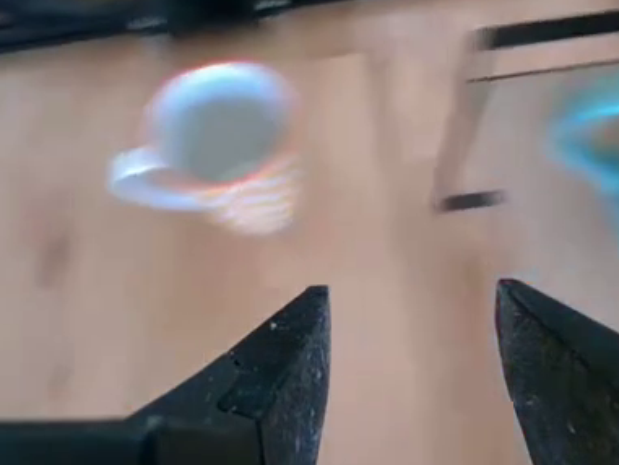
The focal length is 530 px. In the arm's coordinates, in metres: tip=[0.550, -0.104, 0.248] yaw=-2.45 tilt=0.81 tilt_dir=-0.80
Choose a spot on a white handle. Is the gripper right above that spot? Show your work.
White handle: at (135, 166)
Where the gripper would land: (405, 425)
Gap right in the picture ≈ -0.151 m
Gap up in the picture ≈ 0.133 m
Picture right, in the arm's axes = (cos(yaw), sin(yaw)) = (cos(-2.45), sin(-2.45)) = (-0.770, -0.638)
Picture up, in the arm's axes = (-sin(yaw), cos(yaw)) = (0.638, -0.770)
Move = gap right · picture right + gap up · picture up = -0.151 · (-0.770, -0.638) + 0.133 · (0.638, -0.770) = (0.201, -0.006) m
Target = tip + move = (0.550, -0.104) + (0.201, -0.006) = (0.751, -0.110) m
Distance to move = √(0.201² + (-0.006)²) = 0.201 m
Lined up (within 0.02 m)? 0.201 ≥ 0.02, so no
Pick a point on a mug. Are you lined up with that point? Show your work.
Mug: at (212, 166)
Where the gripper would land: (405, 425)
Gap right in the picture ≈ -0.107 m
Gap up in the picture ≈ 0.133 m
Picture right, in the arm's axes = (cos(yaw), sin(yaw)) = (cos(-2.45), sin(-2.45)) = (-0.770, -0.638)
Picture up, in the arm's axes = (-sin(yaw), cos(yaw)) = (0.638, -0.770)
Move = gap right · picture right + gap up · picture up = -0.107 · (-0.770, -0.638) + 0.133 · (0.638, -0.770) = (0.167, -0.034) m
Target = tip + move = (0.550, -0.104) + (0.167, -0.034) = (0.717, -0.138) m
Distance to move = √(0.167² + (-0.034)²) = 0.170 m
Lined up (within 0.02 m)? 0.170 ≥ 0.02, so no
